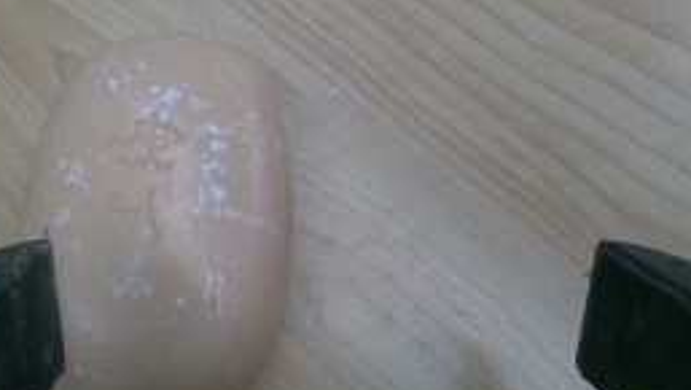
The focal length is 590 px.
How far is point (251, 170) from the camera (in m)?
0.122
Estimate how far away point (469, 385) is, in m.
0.126
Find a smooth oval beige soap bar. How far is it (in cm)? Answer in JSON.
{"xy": [157, 203], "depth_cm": 11.7}
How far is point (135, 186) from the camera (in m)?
0.118
